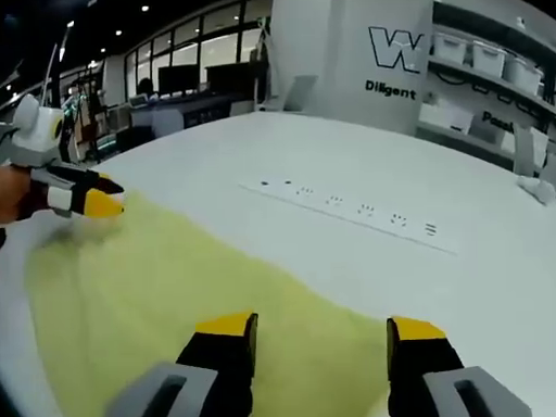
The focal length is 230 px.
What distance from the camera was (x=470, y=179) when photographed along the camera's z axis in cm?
37.1

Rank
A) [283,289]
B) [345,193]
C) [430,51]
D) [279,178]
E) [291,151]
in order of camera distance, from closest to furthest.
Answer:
[283,289] < [345,193] < [279,178] < [291,151] < [430,51]

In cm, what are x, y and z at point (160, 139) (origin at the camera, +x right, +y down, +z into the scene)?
(-35.5, -20.1, 59.6)

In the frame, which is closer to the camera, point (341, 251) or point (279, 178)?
point (341, 251)

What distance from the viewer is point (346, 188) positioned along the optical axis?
314mm

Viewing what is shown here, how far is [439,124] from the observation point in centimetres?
137.5

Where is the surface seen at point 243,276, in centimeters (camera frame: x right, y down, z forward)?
(-2.8, 5.3, 17.4)

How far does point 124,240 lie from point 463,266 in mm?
359

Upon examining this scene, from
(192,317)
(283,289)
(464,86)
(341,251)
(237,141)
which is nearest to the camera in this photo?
(192,317)

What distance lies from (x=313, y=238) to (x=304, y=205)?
6.1 cm

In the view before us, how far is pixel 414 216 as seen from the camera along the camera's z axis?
0.827 feet

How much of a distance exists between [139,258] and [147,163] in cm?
31.6

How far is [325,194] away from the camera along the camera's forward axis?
297 millimetres

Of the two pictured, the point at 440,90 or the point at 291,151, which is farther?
the point at 440,90

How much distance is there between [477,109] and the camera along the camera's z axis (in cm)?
144.9

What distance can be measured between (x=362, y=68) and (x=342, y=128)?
186.6cm

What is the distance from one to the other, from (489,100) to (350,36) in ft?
5.214

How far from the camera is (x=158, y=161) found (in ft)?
1.412

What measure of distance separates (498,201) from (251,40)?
371.3 cm

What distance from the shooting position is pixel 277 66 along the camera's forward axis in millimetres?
2093

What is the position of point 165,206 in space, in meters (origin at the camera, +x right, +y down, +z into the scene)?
(-0.147, -0.003, 0.274)

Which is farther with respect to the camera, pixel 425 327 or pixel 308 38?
pixel 308 38

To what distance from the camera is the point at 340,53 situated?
1.980 meters
